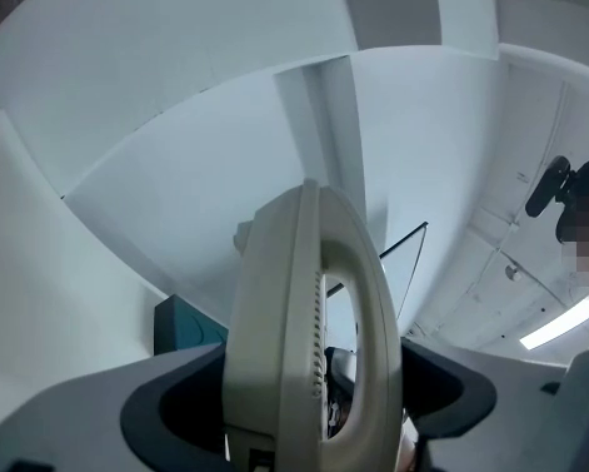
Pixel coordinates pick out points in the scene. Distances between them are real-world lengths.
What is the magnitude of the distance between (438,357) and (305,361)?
0.053 meters

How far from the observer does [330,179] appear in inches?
28.90

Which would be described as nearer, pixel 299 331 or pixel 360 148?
pixel 299 331

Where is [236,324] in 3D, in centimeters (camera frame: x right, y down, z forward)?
(-2.6, 3.8, 7.6)

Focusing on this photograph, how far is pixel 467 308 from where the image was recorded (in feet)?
6.694

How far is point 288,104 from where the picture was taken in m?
0.523

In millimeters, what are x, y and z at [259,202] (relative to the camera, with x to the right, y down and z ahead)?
(-123, -119, 665)

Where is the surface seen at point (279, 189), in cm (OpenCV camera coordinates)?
(-5.4, -16.4, 67.1)

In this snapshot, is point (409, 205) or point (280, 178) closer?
point (280, 178)

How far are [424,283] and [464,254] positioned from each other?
633mm

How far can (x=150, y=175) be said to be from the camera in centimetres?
46.7

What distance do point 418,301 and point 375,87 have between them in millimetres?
2753

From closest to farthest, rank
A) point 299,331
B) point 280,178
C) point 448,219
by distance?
point 299,331
point 280,178
point 448,219

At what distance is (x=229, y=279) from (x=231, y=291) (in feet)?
0.238

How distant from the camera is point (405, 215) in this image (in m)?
0.864

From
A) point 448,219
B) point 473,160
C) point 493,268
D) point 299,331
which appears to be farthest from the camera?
point 493,268

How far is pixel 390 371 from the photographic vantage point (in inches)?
2.29

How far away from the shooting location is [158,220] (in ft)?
1.780

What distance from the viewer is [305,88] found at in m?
0.512

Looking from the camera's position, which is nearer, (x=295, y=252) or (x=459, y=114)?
(x=295, y=252)

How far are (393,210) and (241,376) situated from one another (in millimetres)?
876

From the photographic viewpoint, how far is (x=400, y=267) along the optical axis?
0.812 m

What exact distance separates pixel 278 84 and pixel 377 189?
48.3 centimetres
